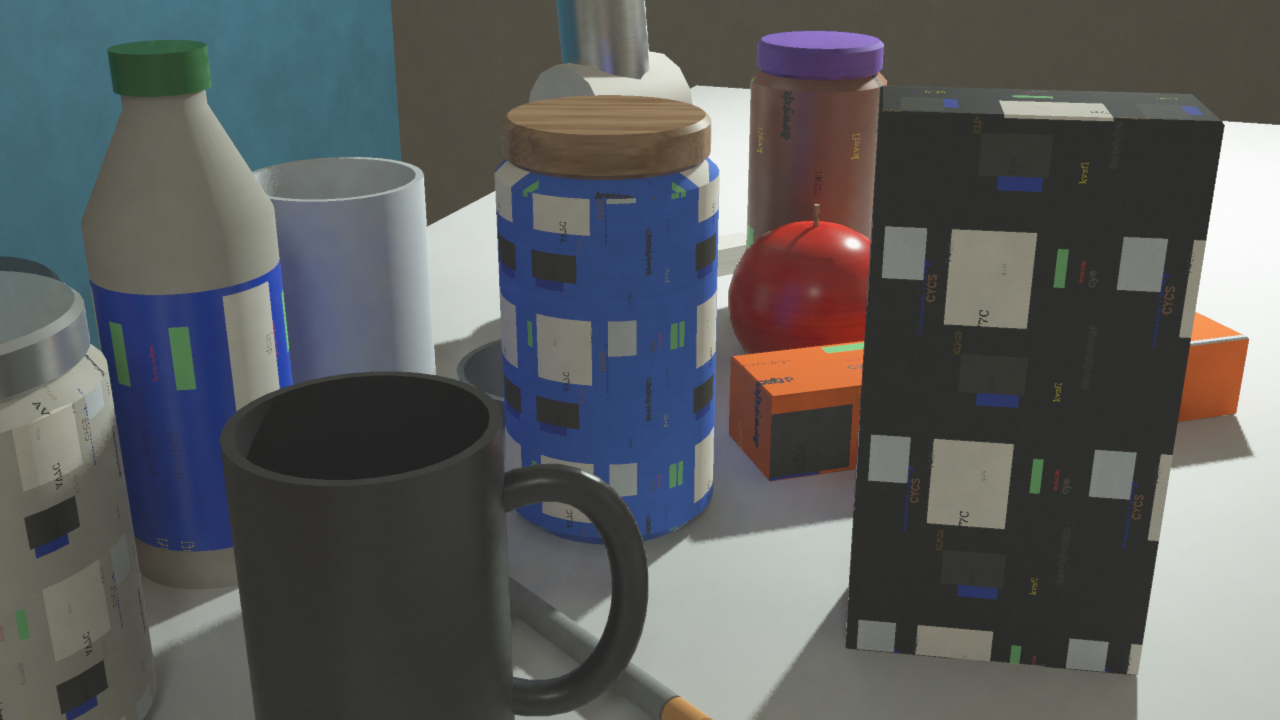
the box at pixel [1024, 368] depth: 15 inches
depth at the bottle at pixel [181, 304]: 17 inches
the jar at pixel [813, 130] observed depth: 26 inches
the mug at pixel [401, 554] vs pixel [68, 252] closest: The mug at pixel [401, 554]
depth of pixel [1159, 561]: 19 inches
